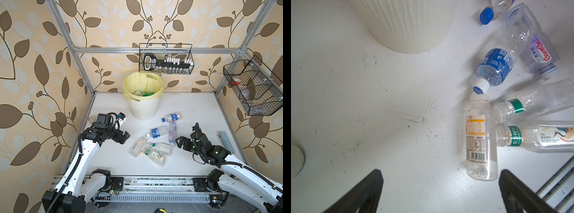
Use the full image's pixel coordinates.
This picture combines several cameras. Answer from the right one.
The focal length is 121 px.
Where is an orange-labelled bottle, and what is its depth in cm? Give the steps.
Position in the image: (479, 138)
Edge pixels: (466, 138), (496, 136)
Size in pixels = sqrt((496 - 466)^2 + (138 - 136)^2) = 30 px
Actual size: about 5.6 cm
Distance from the camera = focal length * actual size / size in pixels = 121 * 5.6 / 30 = 22.6 cm
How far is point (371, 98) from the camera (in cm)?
26.8
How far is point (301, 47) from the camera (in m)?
0.274
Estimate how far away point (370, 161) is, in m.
0.247
